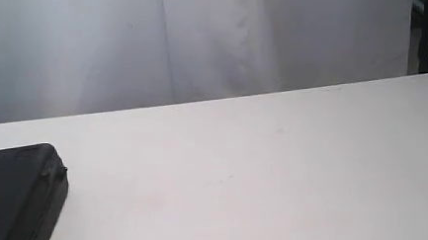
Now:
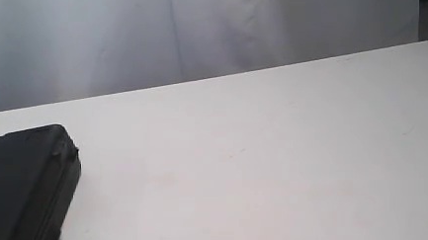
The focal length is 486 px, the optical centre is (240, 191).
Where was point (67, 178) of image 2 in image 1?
[55, 197]
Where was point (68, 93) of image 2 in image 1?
[58, 108]
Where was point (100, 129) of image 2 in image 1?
[89, 148]
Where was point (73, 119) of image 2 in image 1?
[62, 137]
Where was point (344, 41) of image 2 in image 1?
[333, 70]
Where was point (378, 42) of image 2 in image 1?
[365, 73]
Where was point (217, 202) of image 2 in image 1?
[204, 228]
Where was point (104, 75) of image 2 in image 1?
[95, 92]
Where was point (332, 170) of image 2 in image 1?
[318, 200]
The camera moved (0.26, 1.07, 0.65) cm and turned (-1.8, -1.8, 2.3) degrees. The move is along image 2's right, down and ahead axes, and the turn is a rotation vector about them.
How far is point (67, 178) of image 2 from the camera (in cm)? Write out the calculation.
Same point in image 1: (55, 197)
Lens distortion: small
With the camera's turn undone = (55, 197) rotated by (1.8, 1.8, -2.3) degrees = (72, 189)
Disparity in y = 189 - 178 = 11 px
Pixels from centre = 189 - 191 = -2 px
Depth = (focal length × move down - pixels from centre × move ahead) / disparity = (486 × 1.07 - (-2) × 0.65) / 11 = (520.02 - (-1.3)) / 11 = 521.32 / 11 = 47.4 cm
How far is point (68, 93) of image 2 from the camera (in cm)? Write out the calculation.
Same point in image 1: (58, 108)
Lens distortion: small
With the camera's turn undone = (58, 108) rotated by (1.8, 1.8, -2.3) degrees = (71, 100)
Disparity in y = 100 - 93 = 7 px, too small to triangulate
Depth by eye ≈ 85.8 cm
